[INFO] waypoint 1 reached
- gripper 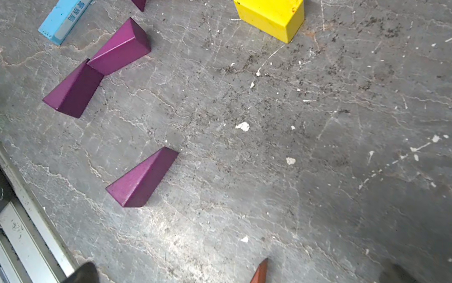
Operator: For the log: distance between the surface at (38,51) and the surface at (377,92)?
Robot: ~390 mm
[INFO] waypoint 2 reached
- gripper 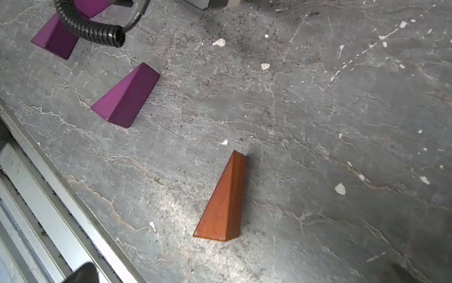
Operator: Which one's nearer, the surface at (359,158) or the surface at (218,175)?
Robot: The surface at (359,158)
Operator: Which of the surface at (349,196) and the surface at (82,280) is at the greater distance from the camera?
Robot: The surface at (349,196)
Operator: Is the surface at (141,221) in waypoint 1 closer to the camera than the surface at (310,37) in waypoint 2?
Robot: Nope
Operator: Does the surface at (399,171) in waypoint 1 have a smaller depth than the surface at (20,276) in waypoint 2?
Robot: Yep
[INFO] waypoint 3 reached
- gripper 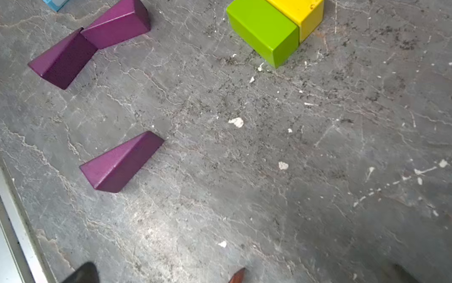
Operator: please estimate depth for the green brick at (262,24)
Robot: ~225 mm
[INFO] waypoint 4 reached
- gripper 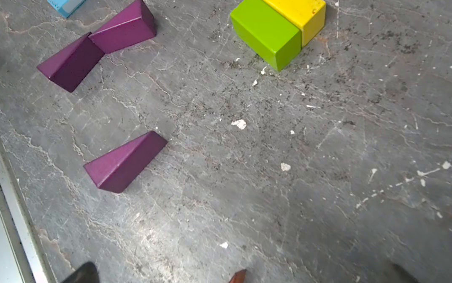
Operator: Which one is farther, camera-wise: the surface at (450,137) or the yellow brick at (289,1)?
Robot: The yellow brick at (289,1)
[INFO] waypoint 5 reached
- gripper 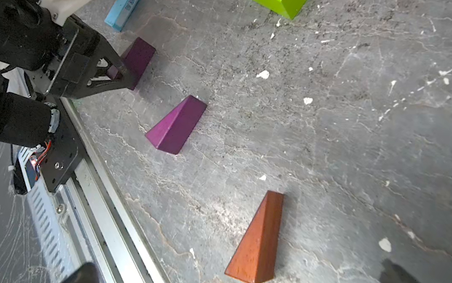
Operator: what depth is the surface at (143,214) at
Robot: ~306 mm
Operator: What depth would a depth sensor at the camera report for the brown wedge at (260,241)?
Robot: ~202 mm
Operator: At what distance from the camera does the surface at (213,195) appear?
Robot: ~265 mm
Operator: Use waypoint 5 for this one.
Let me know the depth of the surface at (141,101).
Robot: ~351 mm
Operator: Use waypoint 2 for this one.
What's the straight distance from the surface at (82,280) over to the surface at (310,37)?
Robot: ~219 mm
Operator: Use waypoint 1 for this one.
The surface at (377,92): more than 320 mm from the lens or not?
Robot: Nope
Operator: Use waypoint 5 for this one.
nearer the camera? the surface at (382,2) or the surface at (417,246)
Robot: The surface at (417,246)
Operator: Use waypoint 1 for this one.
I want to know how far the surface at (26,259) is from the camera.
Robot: ~303 mm
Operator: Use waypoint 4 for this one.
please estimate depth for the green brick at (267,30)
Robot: ~229 mm
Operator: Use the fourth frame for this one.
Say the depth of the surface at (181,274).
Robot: ~223 mm
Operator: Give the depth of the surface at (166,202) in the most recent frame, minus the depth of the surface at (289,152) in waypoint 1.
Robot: 49 mm
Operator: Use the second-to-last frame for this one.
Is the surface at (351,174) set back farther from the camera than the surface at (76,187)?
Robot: Nope
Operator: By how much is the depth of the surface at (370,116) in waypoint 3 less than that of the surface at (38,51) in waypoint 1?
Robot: 148 mm
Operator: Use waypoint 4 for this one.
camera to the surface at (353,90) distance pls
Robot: ~225 mm
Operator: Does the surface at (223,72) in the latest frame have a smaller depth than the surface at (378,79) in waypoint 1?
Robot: Nope
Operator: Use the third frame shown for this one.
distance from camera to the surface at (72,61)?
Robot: ~287 mm
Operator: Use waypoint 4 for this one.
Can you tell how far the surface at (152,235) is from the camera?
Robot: ~238 mm
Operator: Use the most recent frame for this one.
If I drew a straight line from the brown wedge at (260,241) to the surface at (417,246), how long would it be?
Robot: ~99 mm
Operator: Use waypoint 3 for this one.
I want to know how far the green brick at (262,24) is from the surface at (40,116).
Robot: ~236 mm
